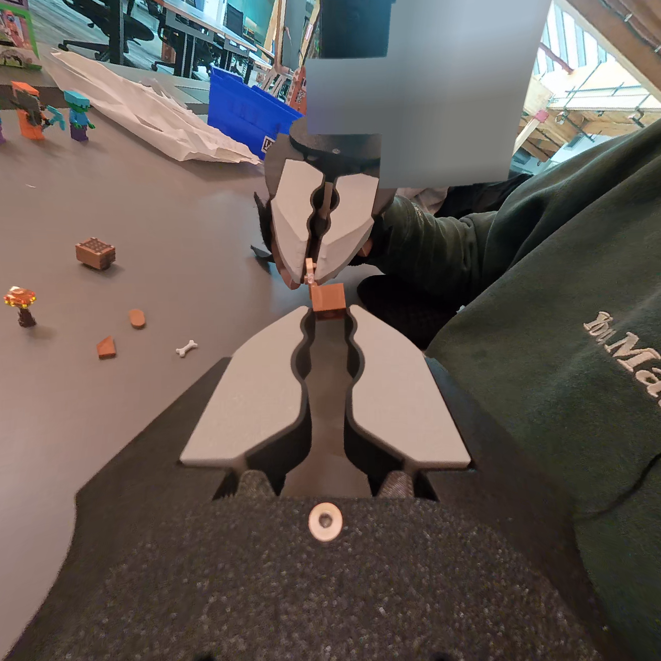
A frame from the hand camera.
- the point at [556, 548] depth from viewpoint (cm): 5.0
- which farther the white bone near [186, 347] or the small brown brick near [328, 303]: white bone
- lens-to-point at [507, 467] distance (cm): 6.3
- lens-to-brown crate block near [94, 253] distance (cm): 19.5
